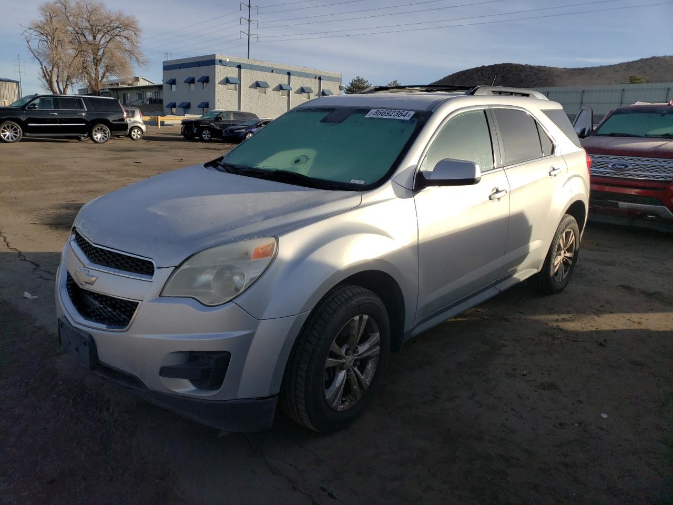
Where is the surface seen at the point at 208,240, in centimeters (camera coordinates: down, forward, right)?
(-5, 246, -59)

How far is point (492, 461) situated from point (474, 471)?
0.45 feet

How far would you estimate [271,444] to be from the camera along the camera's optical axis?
9.18 ft

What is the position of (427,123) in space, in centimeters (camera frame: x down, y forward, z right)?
(-82, 339, 58)

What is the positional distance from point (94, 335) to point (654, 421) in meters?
3.11

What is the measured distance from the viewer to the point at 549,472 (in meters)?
2.64

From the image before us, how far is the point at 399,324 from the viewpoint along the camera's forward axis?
3.20 metres

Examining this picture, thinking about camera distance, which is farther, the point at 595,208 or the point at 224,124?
the point at 224,124

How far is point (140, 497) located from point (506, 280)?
2.99 m

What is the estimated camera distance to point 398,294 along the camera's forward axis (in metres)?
3.09

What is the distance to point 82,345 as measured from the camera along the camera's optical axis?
260 cm

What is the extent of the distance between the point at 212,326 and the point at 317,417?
77 centimetres

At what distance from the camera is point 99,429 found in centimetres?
285

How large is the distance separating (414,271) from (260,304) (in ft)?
3.62

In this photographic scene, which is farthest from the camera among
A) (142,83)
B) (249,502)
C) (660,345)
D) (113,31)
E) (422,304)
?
(142,83)

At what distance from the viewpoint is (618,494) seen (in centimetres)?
250

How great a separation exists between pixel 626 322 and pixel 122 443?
404 cm

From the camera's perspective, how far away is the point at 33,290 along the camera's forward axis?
4.69 metres

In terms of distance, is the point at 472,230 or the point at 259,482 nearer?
the point at 259,482

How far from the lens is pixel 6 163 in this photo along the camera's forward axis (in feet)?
45.4

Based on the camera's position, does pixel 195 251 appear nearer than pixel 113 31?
Yes

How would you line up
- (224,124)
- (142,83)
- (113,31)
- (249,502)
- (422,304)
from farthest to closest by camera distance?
(142,83) > (113,31) > (224,124) > (422,304) > (249,502)

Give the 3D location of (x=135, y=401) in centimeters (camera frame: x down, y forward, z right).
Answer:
(88, 313, -118)
